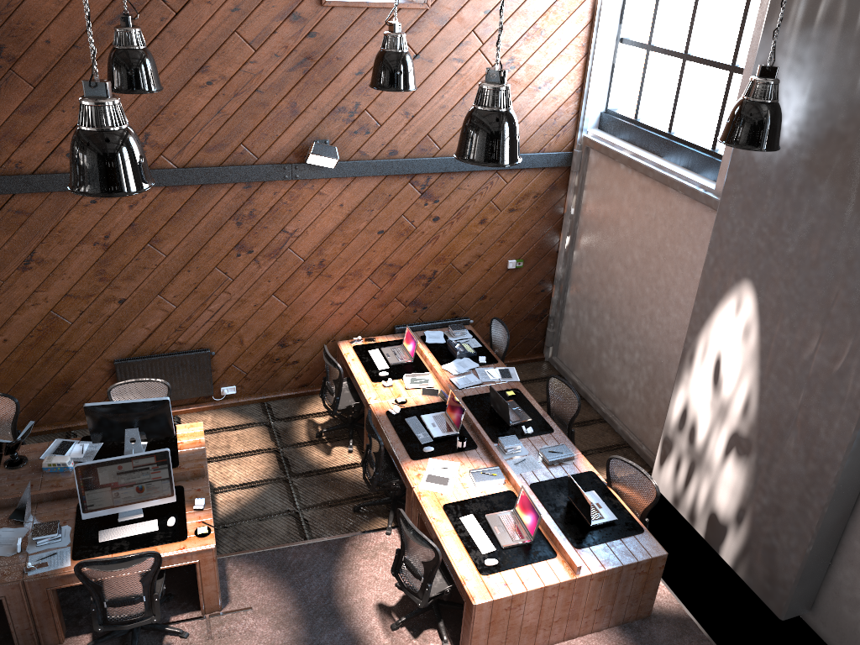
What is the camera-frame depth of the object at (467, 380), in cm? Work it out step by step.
Edge pixels: (449, 379), (475, 369)
Actual size parallel to the image plane ≈ 30.7 cm
Apparent size = √((475 - 449)² + (379 - 369)²) = 28 px
Focal length ≈ 740 px
Distance = focal length · actual size / apparent size = 740 · 30.7 / 28 = 811.4 cm
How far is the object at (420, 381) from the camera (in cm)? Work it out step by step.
Edge pixels: (403, 382), (433, 379)
Actual size parallel to the image plane ≈ 33.3 cm
Apparent size = √((433 - 403)² + (382 - 379)²) = 30 px
Distance = focal length · actual size / apparent size = 740 · 33.3 / 30 = 821.4 cm
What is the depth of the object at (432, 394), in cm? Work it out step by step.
Edge pixels: (421, 390), (447, 395)
Actual size parallel to the image plane ≈ 27.9 cm
Apparent size = √((447 - 421)² + (395 - 390)²) = 26 px
Distance = focal length · actual size / apparent size = 740 · 27.9 / 26 = 794.1 cm
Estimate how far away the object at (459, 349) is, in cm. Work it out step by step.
Edge pixels: (447, 348), (474, 348)
Actual size parallel to the image plane ≈ 30.8 cm
Apparent size = 474 - 447 = 27 px
Distance = focal length · actual size / apparent size = 740 · 30.8 / 27 = 844.1 cm
